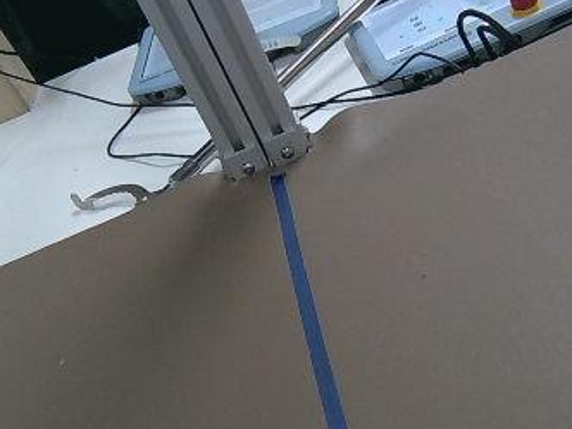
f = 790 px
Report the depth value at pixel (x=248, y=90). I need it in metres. Roughly 0.595 metres
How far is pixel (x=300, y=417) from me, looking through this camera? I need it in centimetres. Roughly 42.5 centimetres
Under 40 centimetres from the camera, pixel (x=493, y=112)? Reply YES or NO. NO
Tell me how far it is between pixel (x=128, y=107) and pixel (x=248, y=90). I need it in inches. Roughly 21.7 inches
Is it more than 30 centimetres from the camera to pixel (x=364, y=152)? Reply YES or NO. YES
